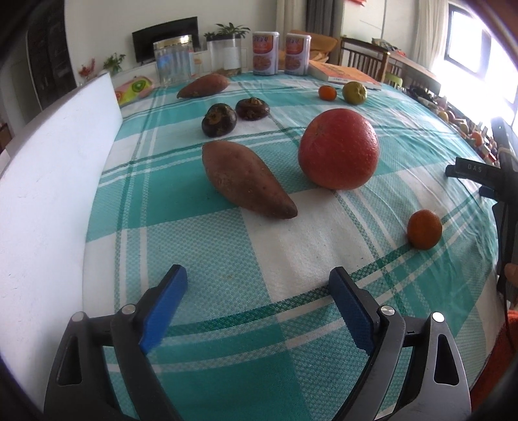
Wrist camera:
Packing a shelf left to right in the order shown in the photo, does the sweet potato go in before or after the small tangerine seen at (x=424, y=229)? before
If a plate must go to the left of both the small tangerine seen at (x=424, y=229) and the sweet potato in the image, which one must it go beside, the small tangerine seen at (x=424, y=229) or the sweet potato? the sweet potato
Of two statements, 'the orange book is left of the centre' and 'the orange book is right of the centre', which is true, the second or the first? the second
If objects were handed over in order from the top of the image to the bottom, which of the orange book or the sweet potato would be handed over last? the sweet potato
